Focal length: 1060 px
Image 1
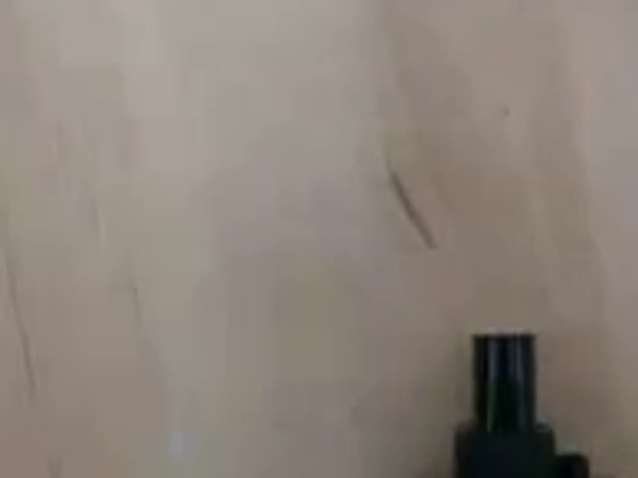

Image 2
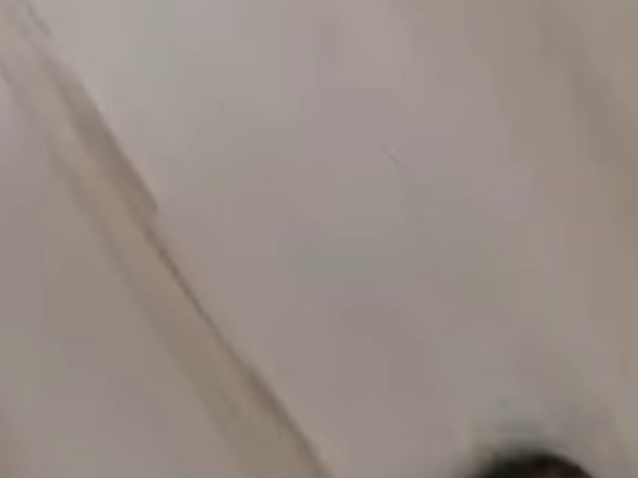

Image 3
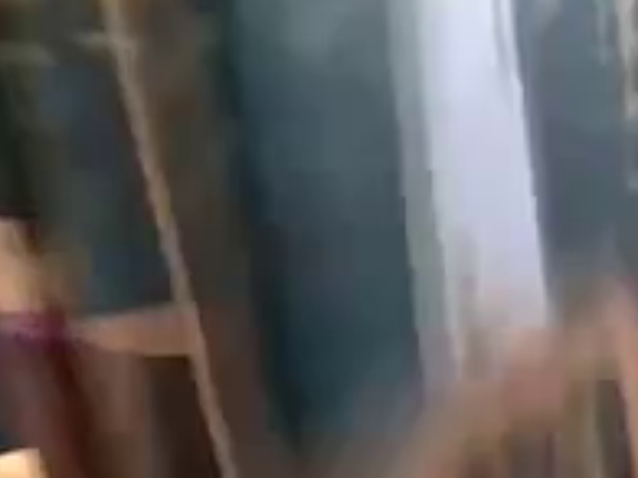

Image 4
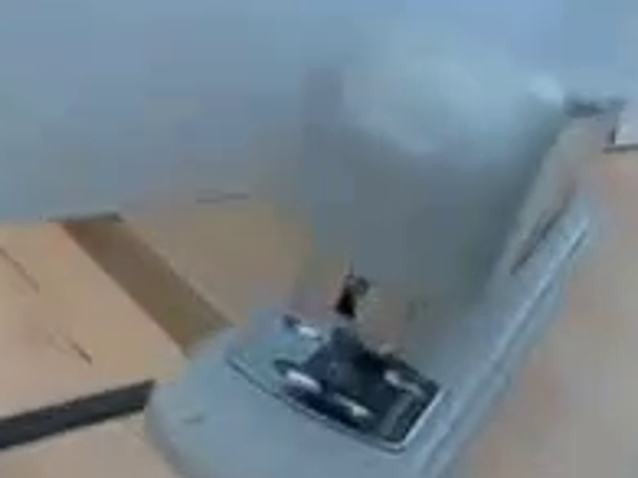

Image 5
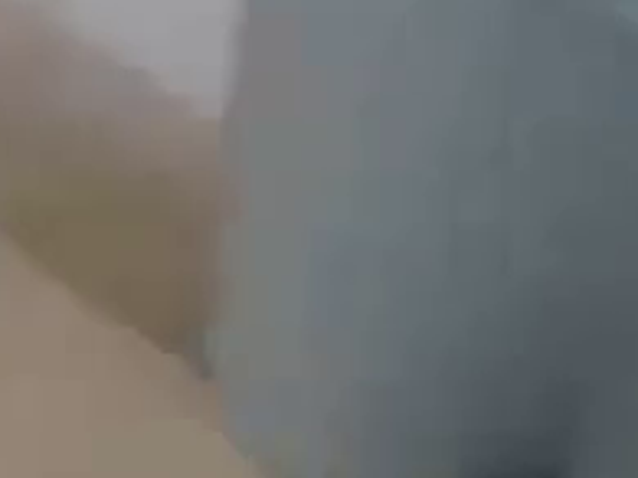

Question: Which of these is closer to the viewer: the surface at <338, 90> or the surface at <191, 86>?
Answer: The surface at <338, 90> is closer.

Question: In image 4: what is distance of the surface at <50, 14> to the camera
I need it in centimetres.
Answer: Close to 14.5 centimeters.

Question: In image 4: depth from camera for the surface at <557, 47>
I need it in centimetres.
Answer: That's 23.4 centimeters.

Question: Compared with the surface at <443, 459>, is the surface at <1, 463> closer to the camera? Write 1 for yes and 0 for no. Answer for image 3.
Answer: 0

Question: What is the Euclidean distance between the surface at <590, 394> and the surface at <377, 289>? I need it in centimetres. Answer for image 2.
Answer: Close to 5.0 centimeters.

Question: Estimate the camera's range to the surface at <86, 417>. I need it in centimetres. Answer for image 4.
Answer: 35.3 centimeters, roughly.

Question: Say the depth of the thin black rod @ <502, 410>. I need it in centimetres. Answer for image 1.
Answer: Looks like 8.8 centimeters.

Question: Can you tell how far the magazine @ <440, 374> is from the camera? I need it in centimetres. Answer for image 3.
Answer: Maybe 7.4 centimeters.

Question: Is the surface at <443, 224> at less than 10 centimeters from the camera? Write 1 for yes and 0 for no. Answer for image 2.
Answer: 0

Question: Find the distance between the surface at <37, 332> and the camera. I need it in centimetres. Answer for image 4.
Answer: The surface at <37, 332> sits about 38.9 centimeters away.

